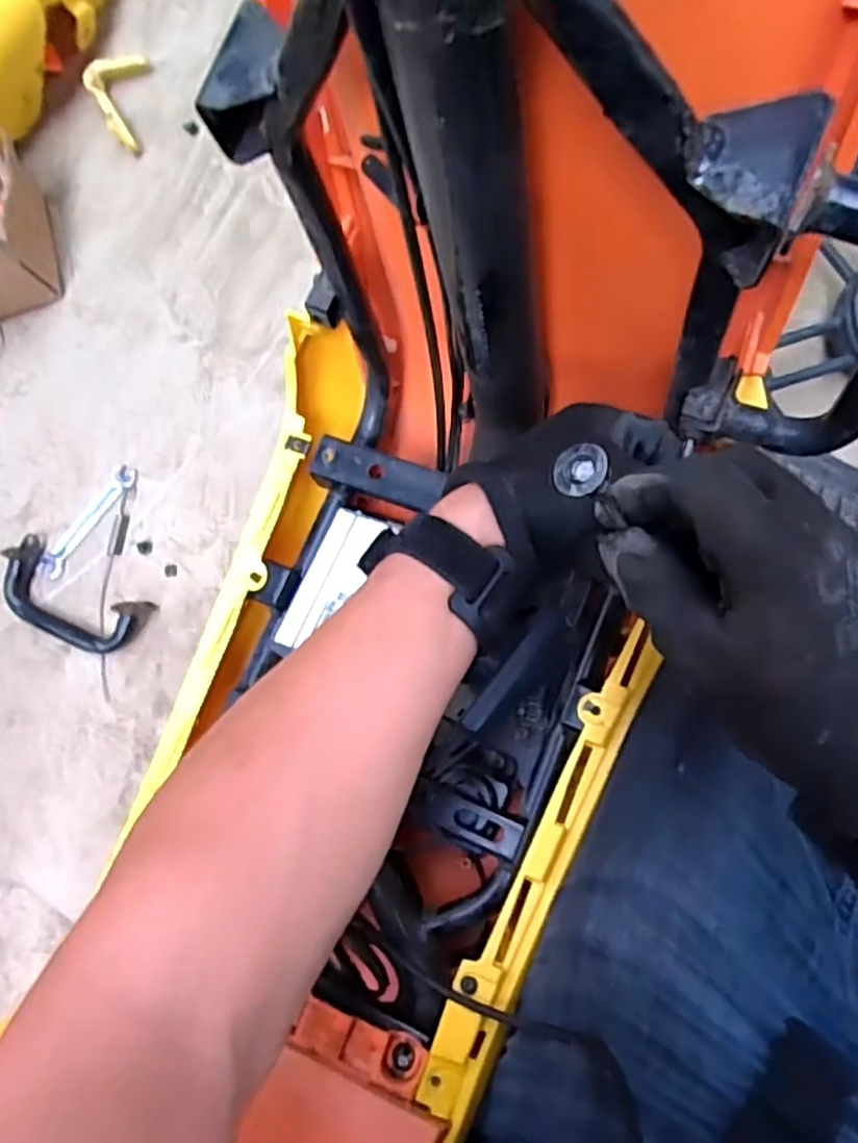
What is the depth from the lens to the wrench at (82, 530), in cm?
74.1
